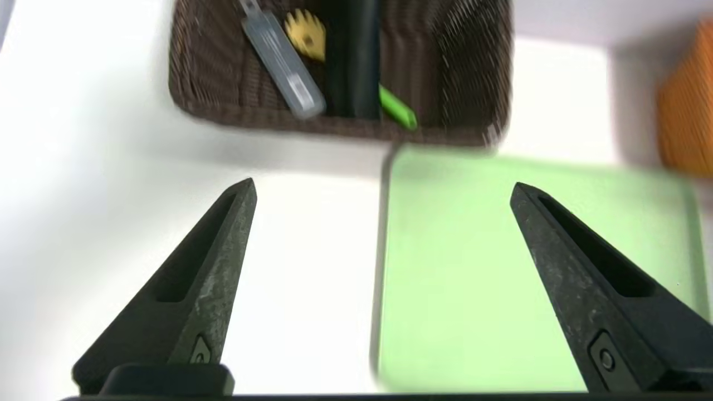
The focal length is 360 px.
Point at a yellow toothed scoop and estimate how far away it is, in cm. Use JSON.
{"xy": [303, 25], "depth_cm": 40.1}
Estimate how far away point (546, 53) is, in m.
0.463
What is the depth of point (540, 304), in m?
0.396
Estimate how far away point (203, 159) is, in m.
0.388
